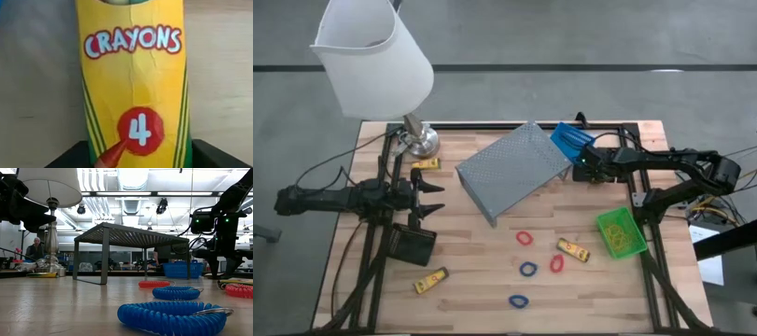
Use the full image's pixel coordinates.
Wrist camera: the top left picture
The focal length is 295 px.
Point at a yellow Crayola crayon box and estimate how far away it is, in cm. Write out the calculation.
Position in the image: (139, 101)
Endpoints: (85, 100), (187, 93)
Size in the image = √((187 - 85)² + (100 - 93)²) = 102 px
Real size ≈ 3.2 cm
Distance from the camera = focal length × real size / size in the image = 295 × 3.2 / 102 = 9.3 cm
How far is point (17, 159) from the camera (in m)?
0.11
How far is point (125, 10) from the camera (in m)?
0.09
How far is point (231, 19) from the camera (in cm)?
10.7
